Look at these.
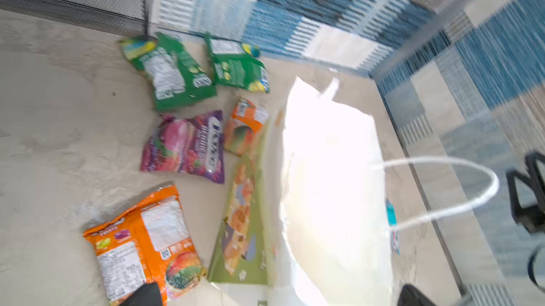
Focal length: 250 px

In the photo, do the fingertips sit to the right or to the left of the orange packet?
Right

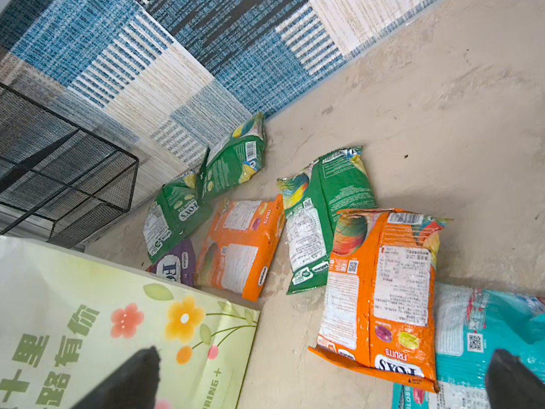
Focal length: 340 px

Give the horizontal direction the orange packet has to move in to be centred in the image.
Left

